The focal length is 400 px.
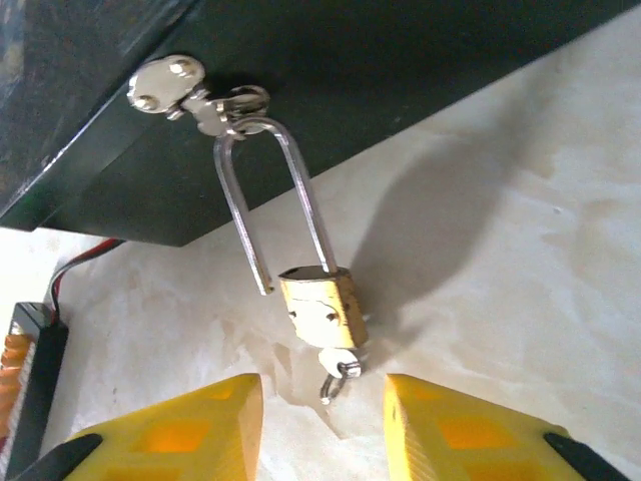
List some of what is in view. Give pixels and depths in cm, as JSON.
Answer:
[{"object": "tiny silvery key", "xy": [339, 372], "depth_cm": 14.6}]

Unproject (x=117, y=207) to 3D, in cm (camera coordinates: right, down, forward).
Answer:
(-8.2, -1.5, 15.8)

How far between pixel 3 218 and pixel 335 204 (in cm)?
12.5

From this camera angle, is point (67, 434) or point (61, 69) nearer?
point (61, 69)

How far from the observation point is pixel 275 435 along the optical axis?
0.161m

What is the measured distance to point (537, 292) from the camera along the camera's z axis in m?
0.110

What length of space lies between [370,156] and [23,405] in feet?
1.017

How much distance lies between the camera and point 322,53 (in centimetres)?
10.0

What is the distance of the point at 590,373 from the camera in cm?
10.1

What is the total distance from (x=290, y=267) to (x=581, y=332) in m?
0.105

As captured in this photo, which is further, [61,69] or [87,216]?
[87,216]

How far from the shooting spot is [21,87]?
0.489 feet

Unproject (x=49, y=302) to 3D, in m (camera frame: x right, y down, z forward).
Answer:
(-0.226, 0.048, 0.325)

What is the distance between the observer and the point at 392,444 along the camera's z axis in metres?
0.086

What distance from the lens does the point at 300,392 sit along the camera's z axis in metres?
0.156

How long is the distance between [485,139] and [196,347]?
0.531 ft

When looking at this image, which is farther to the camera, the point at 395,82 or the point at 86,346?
the point at 86,346

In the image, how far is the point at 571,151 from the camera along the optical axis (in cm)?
11.0
